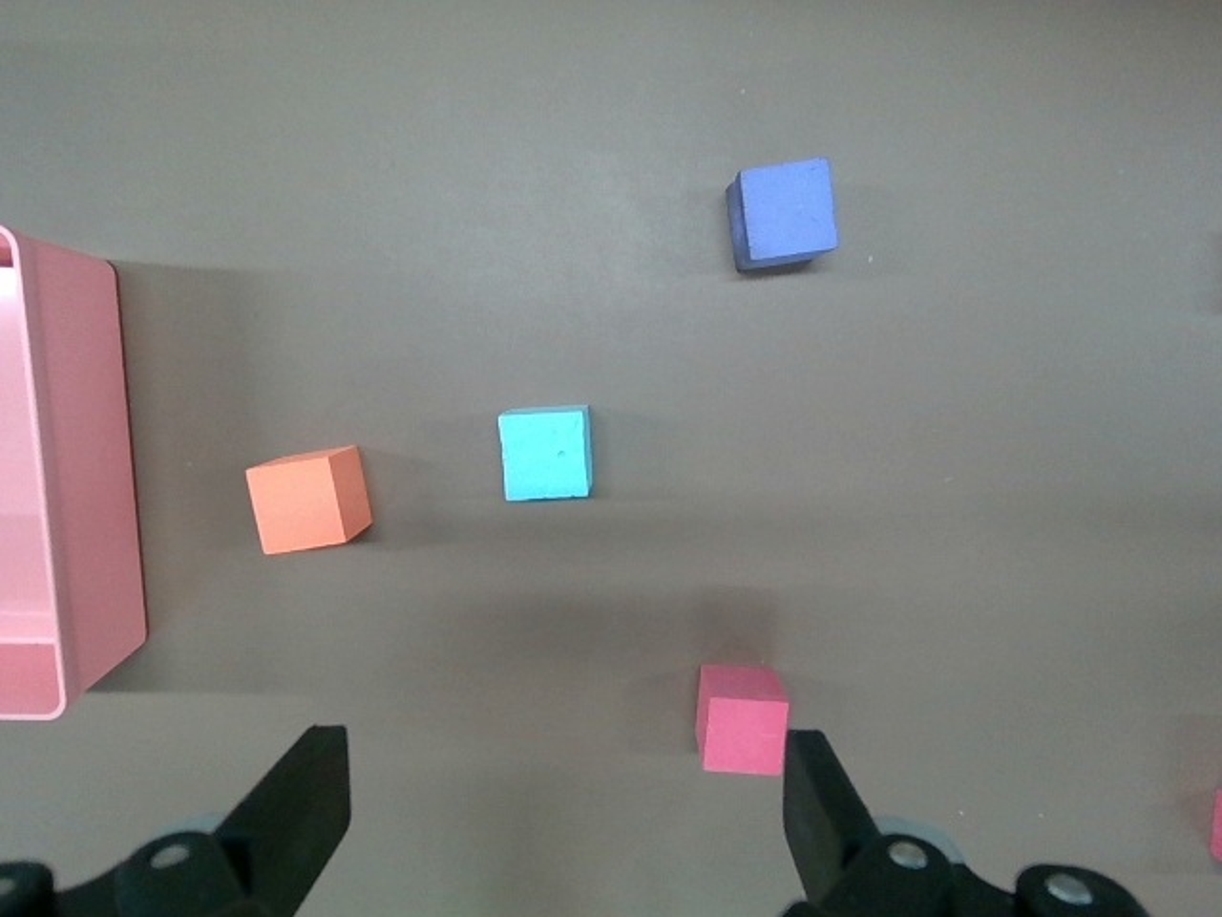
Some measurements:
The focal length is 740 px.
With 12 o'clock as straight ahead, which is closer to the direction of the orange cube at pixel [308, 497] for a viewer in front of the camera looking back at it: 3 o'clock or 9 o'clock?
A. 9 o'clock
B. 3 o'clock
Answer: B
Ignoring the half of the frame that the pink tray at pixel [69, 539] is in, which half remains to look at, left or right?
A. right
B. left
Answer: A
